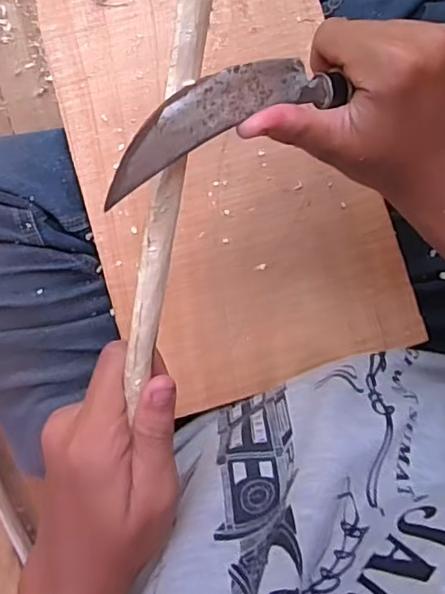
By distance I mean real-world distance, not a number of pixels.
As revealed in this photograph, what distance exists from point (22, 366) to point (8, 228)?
105mm

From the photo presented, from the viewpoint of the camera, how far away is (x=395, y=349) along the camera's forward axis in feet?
1.303

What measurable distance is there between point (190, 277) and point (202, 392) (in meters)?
0.077

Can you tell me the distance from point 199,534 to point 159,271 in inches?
5.61

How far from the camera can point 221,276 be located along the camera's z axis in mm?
387

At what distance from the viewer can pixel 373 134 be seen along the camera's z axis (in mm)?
236

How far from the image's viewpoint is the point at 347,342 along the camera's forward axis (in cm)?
40.0

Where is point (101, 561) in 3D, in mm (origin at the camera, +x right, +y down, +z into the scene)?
(-56, 114, 291)

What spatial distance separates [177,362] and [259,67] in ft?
0.748

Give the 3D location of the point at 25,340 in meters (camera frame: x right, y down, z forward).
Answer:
(-0.137, 0.025, 0.397)

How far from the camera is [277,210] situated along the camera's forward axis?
38.3 cm

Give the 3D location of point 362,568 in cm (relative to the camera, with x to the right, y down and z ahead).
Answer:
(5.9, 11.0, 27.9)

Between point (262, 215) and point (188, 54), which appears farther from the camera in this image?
point (262, 215)

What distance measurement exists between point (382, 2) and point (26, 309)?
32.5 centimetres

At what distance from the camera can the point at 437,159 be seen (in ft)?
0.798

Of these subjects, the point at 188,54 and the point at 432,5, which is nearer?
the point at 188,54

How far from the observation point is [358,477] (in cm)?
32.5

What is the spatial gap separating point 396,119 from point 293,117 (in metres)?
0.047

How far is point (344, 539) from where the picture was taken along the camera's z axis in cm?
30.5

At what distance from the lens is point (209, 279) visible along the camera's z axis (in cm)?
38.6
